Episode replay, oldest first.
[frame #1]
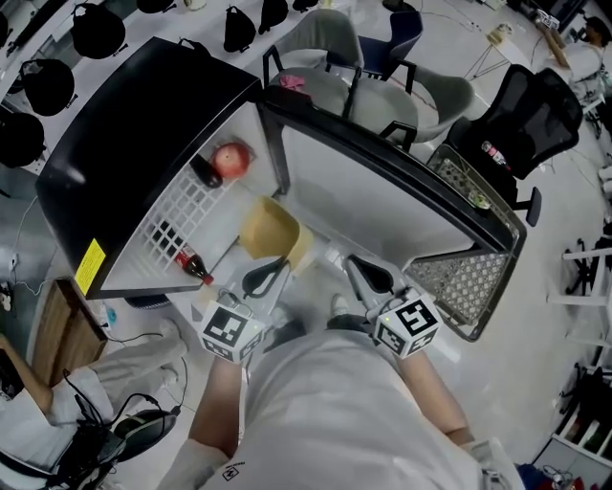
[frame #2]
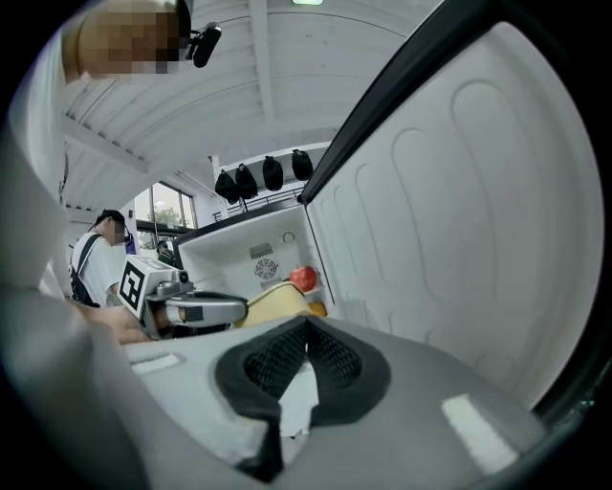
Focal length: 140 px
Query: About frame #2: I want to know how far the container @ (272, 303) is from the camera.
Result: Roughly 17.6 centimetres.
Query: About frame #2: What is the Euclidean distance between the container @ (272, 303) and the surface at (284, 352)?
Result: 10.9 centimetres
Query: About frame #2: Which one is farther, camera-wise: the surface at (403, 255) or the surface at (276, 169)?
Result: It would be the surface at (276, 169).
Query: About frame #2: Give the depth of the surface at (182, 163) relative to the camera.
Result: I'd say 156.9 centimetres.
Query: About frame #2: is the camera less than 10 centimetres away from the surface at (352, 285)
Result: No.
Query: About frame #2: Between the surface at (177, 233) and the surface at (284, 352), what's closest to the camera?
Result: It's the surface at (284, 352).
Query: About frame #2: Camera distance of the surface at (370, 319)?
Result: Around 21.7 centimetres.
